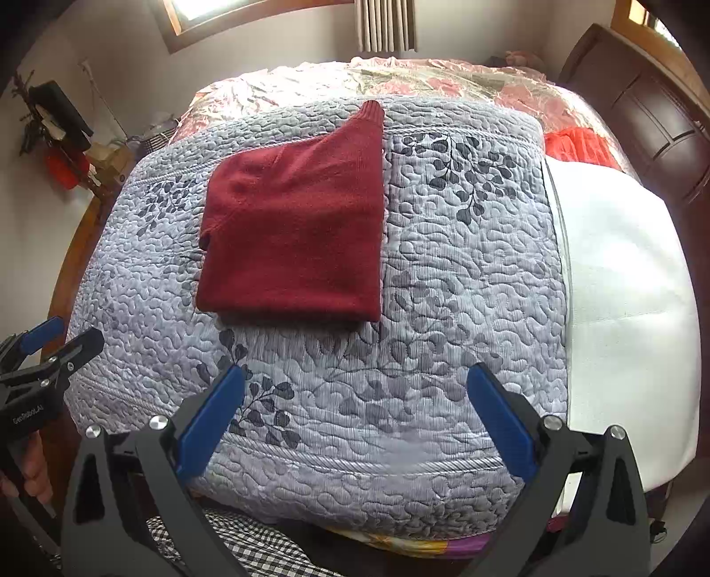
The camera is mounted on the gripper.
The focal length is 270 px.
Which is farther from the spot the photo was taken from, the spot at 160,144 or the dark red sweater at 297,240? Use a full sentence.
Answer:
Between the spot at 160,144 and the dark red sweater at 297,240, the more distant from the lens is the spot at 160,144.
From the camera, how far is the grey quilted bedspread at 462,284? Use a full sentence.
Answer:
The image puts the grey quilted bedspread at 462,284 at a depth of 325 mm.
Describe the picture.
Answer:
A folded dark red garment lies on a grey quilted cover with a leaf pattern on a bed, with black and blue gripper jaws at the bottom of the view.
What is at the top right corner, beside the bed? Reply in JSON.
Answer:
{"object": "dark wooden headboard"}
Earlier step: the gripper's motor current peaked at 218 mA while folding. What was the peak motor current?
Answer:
The motor current peaked at 218 mA.
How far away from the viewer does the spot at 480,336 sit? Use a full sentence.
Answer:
In this image, the depth of the spot at 480,336 is roughly 303 mm.
